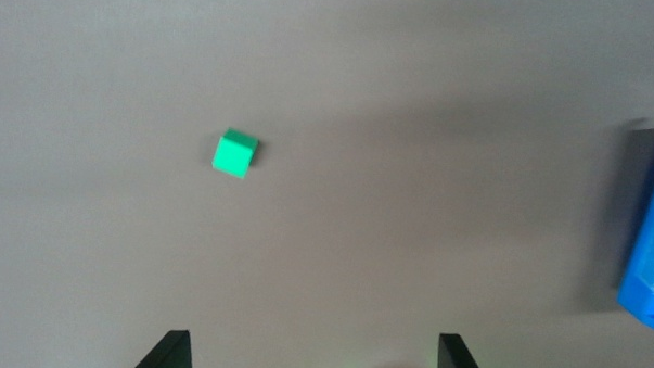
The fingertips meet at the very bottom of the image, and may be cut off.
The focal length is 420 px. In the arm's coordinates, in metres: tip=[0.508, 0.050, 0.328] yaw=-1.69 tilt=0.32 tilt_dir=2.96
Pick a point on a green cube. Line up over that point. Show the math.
Green cube: at (235, 150)
Going straight down, the gripper lands at: (337, 142)
Offset right in the picture ~ -0.104 m
Offset up in the picture ~ 0.001 m
Picture right, in the arm's axes = (cos(yaw), sin(yaw)) = (cos(-1.69), sin(-1.69)) = (-0.119, -0.993)
Picture up, in the arm's axes = (-sin(yaw), cos(yaw)) = (0.993, -0.119)
Move = offset right * picture right + offset up * picture up = -0.104 * (-0.119, -0.993) + 0.001 * (0.993, -0.119) = (0.013, 0.103) m
New position = tip + move = (0.508, 0.050) + (0.013, 0.103) = (0.521, 0.153) m
Length of the move = sqrt(0.013**2 + 0.103**2) = 0.104 m
Lined up before the move (within 0.02 m)? 0.104 >= 0.02, so no
